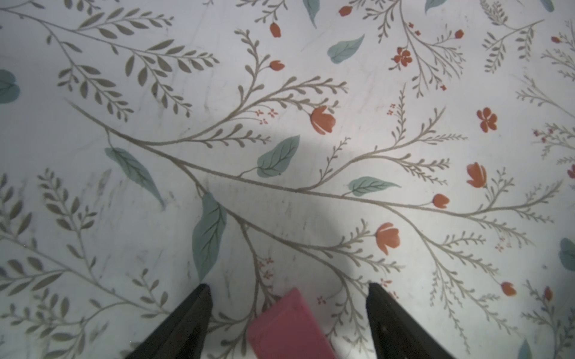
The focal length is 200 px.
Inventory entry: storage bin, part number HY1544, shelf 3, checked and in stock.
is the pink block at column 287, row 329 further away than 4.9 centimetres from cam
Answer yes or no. Yes.
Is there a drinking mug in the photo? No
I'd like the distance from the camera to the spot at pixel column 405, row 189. ~12.1 centimetres.
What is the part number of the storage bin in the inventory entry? HY1544
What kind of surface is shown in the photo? A pale surface with a leafy floral print
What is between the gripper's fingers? A pinkish-red block
